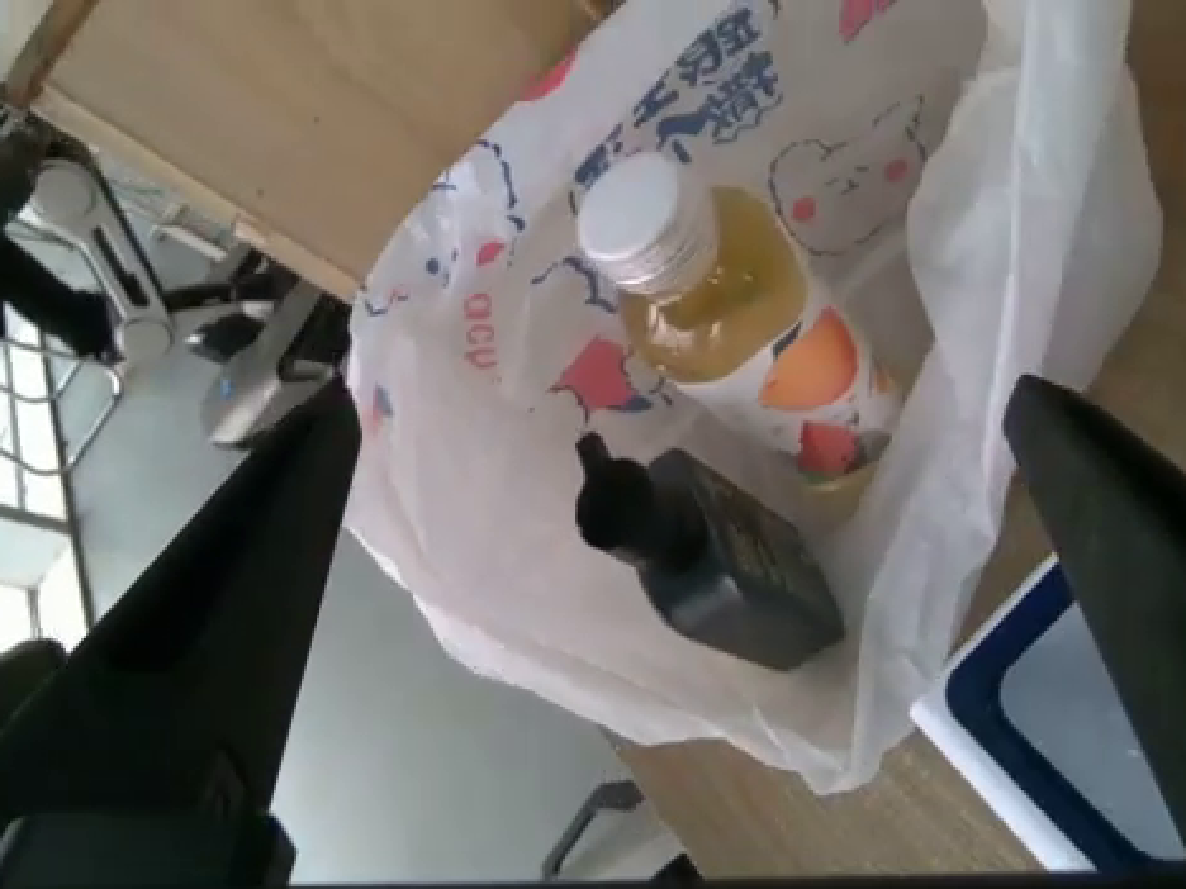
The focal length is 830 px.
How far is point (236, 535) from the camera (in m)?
0.09
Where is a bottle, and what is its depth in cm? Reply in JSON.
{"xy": [731, 578], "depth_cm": 27.2}
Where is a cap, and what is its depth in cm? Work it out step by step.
Location: (647, 219)
Endpoints: (602, 177), (702, 278)
Size in the image = √((702 - 602)² + (278 - 177)²) = 142 px
Physical size ≈ 4.4 cm
Depth = focal length × physical size / size in the image = 830 × 4.4 / 142 = 25.7 cm
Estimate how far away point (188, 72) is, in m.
0.52
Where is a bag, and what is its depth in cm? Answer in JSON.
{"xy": [1017, 257], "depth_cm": 25.3}
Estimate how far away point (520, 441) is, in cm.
36.8
